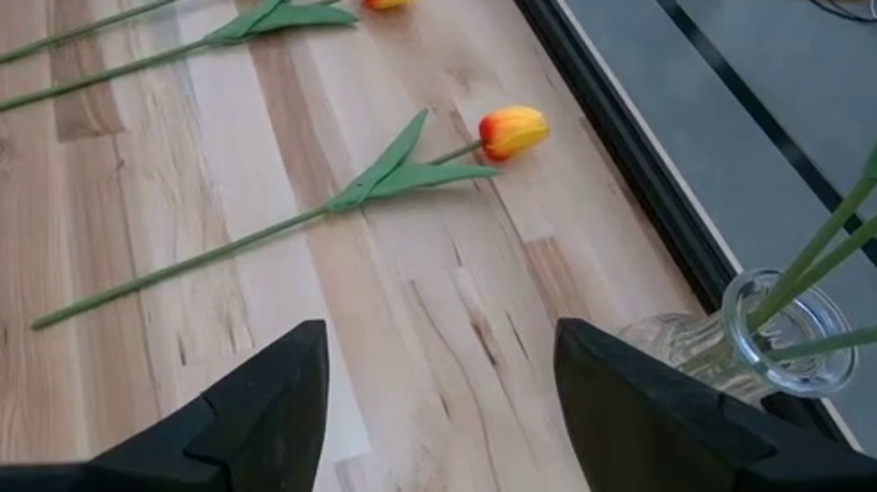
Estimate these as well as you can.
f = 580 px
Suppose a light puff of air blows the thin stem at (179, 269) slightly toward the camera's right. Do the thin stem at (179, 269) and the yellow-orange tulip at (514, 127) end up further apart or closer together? closer together
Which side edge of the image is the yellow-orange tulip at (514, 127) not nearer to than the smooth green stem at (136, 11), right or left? left
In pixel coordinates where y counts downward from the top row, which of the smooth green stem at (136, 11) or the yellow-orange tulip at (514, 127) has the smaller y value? the smooth green stem
